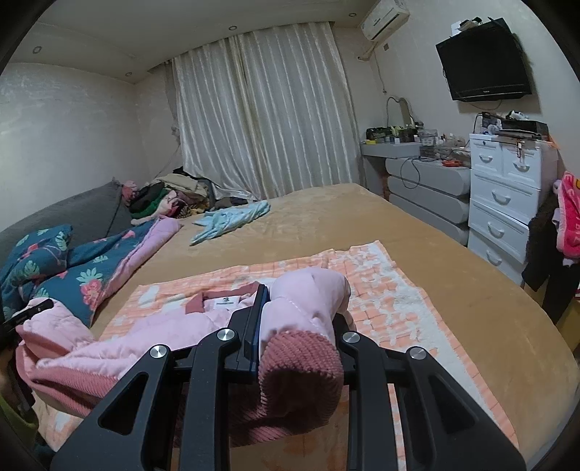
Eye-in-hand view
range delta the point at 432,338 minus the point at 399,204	-1675 millimetres.
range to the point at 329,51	2082 millimetres.
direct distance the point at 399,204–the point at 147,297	2169 millimetres.
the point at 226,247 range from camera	1009 millimetres.
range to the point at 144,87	2208 millimetres.
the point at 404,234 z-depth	733 millimetres.
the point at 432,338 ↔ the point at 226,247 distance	896 millimetres.
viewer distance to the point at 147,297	711 millimetres.
